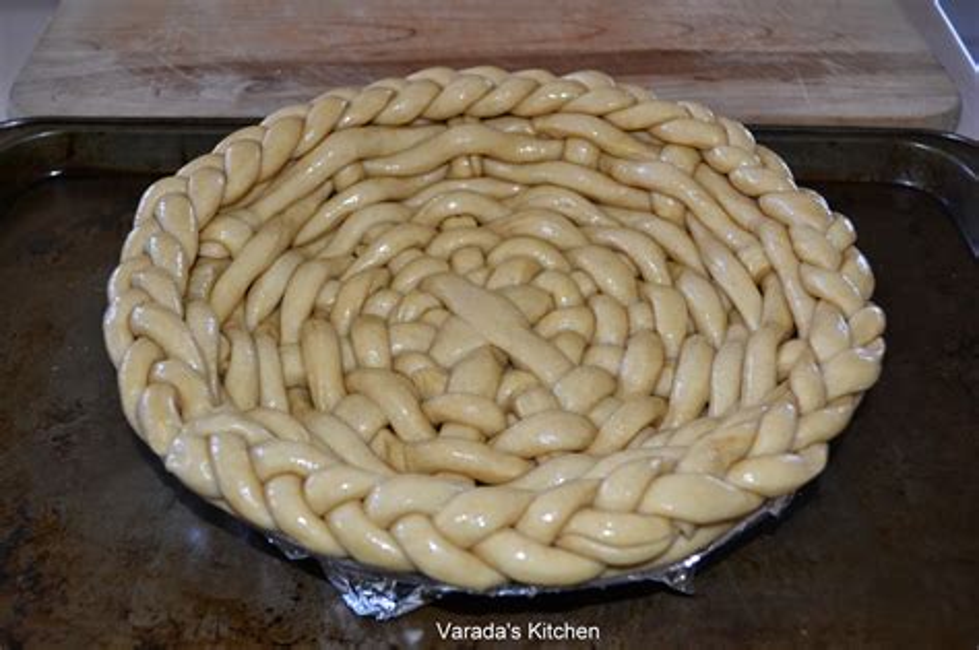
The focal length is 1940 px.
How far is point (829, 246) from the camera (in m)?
0.81
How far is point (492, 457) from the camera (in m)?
0.75
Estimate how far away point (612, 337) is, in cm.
82.8
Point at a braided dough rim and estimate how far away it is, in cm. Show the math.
Location: (531, 508)
Edge pixels: (104, 329), (878, 341)
Span in the image = √((878 − 104)² + (341 − 329)²) = 774 px
Real span ≈ 30.0 cm
Depth = focal length × real span ÷ span in the image = 1940 × 30.0 ÷ 774 = 75.2 cm
